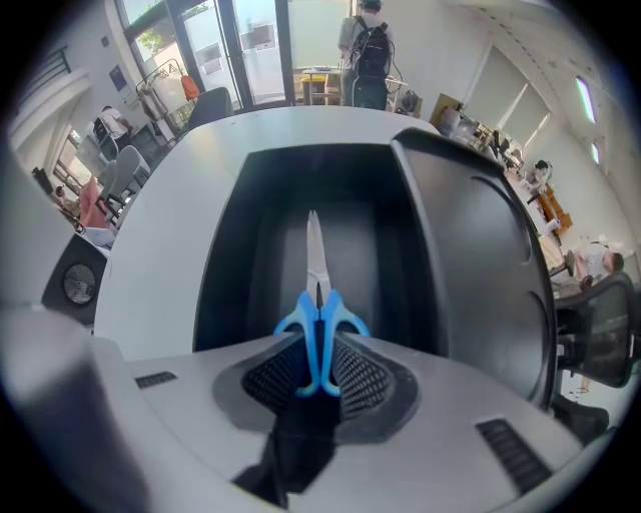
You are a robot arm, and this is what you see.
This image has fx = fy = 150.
- please estimate depth for the point at <247, 126>
Reply in plain English.
- In this image, the depth of the point at <247, 126> is roughly 10.3 in.
- What is the depth value of the point at <193, 181>? Reply in plain English.
- The point at <193, 181> appears at a camera distance of 8.0 in.
- Please report the distance between the lens and the point at <211, 133>. Reply in plain English.
- Measured from the camera, the point at <211, 133> is 10.4 in away.
- How distant is the point at <187, 228> from the point at <193, 181>? Reply in plain English.
- A straight line from the point at <193, 181> to the point at <187, 228> would be 4.1 in long.
- depth of the point at <187, 228>
Reply in plain English.
- The z-distance from the camera to the point at <187, 228> is 6.8 in.
- Give the 3D distance separating the point at <247, 126> and the point at <213, 155>. Reply in plain English.
- The point at <247, 126> and the point at <213, 155> are 4.5 in apart.
- Compute the depth of the point at <309, 127> in camera coordinates. Reply in plain English.
- The point at <309, 127> has a depth from the camera of 9.6 in.
